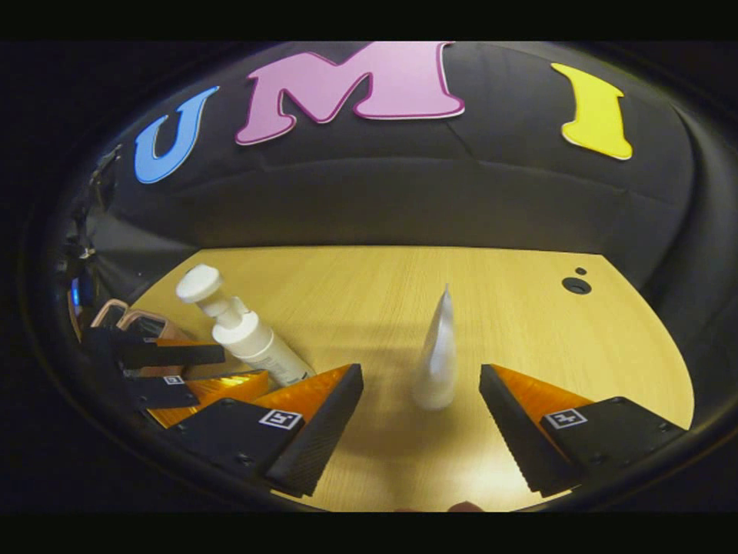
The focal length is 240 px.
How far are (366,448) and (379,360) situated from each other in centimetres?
10.9

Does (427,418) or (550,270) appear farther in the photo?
(550,270)

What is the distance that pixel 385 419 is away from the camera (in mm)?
170

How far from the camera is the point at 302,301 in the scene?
33.7cm

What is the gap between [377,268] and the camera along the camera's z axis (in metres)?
0.383

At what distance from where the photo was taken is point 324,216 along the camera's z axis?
0.451m

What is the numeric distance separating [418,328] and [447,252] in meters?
0.210

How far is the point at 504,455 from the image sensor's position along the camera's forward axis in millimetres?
108

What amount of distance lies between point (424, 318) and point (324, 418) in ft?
0.689

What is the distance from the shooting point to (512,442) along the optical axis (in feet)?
0.199

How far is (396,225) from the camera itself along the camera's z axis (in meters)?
0.435

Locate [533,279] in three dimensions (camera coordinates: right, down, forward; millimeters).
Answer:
(259, 0, 303)

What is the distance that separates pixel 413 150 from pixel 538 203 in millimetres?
245

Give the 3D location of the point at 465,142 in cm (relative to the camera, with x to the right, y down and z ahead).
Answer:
(13.3, -24.5, 27.9)

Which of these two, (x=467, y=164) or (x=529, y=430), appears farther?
(x=467, y=164)

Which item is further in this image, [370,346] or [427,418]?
[370,346]

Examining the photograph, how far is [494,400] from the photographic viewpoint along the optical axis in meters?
0.097

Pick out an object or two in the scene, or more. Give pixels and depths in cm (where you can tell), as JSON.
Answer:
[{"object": "white tube", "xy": [439, 358]}, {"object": "suitcase", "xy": [125, 315]}, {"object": "pump bottle", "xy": [247, 338], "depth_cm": 15.4}]
